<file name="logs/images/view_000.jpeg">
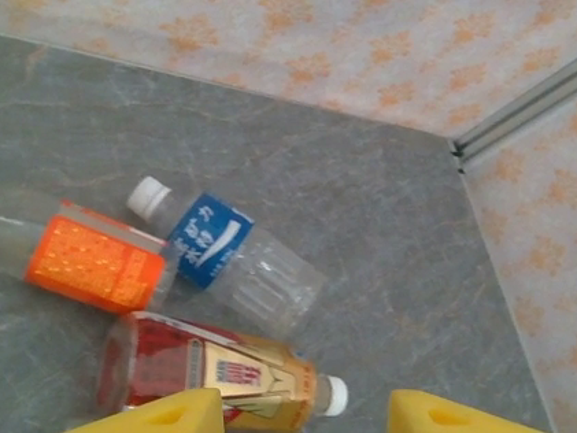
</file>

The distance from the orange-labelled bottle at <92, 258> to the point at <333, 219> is 286mm.
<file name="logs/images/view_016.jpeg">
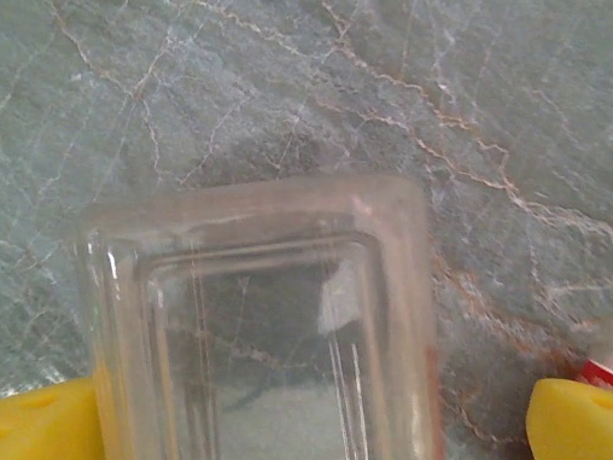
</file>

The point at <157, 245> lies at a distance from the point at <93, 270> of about 18mm.
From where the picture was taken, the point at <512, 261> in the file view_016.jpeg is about 132mm away.
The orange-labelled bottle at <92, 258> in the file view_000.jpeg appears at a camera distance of 337mm.
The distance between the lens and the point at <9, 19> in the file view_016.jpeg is 113mm.
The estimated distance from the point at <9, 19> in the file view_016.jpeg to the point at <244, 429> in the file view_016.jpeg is 118mm.
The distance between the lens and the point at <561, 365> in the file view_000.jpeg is 707mm.
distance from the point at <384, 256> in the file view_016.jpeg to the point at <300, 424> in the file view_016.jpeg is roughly 52mm
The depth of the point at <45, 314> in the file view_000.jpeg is 364mm.
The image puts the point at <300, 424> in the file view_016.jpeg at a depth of 131mm.
